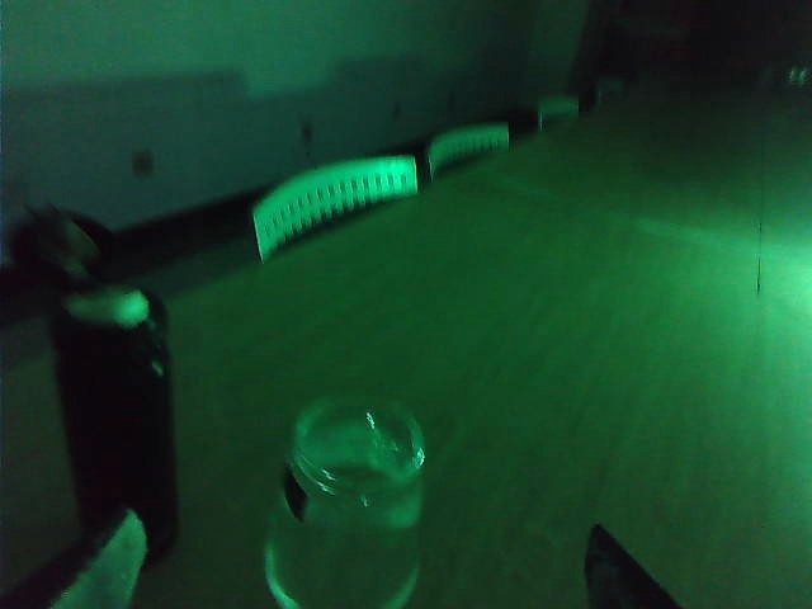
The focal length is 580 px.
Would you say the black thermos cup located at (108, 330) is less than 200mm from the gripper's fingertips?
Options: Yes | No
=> No
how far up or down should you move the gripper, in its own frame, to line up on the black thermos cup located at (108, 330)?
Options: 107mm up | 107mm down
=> 107mm down
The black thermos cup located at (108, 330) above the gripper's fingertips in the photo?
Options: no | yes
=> yes
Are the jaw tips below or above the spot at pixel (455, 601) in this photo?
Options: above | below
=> above
